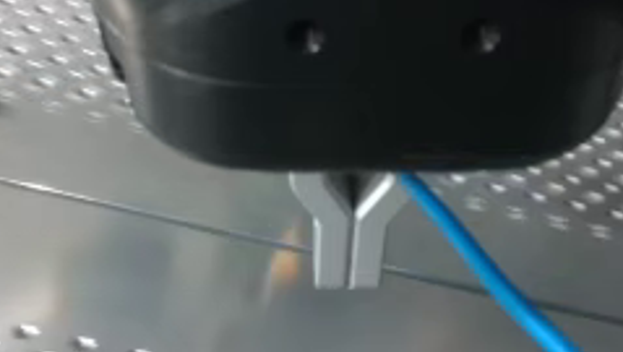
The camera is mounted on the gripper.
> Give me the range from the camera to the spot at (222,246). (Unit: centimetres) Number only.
31.9
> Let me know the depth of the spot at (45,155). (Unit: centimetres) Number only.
33.7
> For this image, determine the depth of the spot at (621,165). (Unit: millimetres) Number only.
422
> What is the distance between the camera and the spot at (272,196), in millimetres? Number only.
347
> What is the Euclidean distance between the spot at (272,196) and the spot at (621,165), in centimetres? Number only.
19.5
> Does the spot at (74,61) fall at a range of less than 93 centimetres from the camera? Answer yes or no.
Yes.
